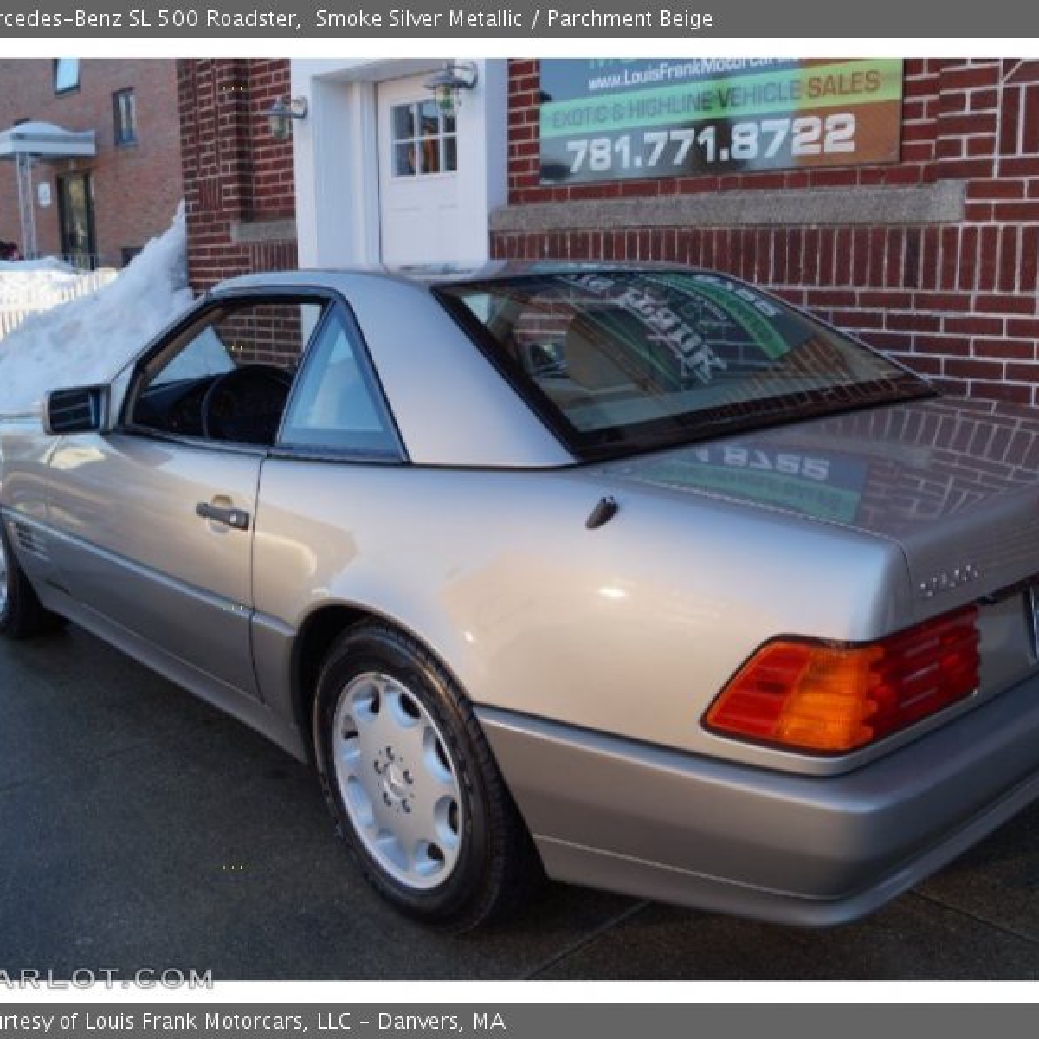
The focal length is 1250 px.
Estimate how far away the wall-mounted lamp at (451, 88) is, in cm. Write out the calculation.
Edges: (475, 63), (437, 107)
Real size ≈ 32.4 cm
Size in the image = √((475 - 437)² + (107 - 63)²) = 58 px
Depth = focal length · real size / size in the image = 1250 · 32.4 / 58 = 698.3 cm
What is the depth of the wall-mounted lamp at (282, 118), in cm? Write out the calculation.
Edges: (262, 115), (307, 115)
Real size ≈ 30.4 cm
Size in the image = 307 - 262 = 45 px
Depth = focal length · real size / size in the image = 1250 · 30.4 / 45 = 844.4 cm
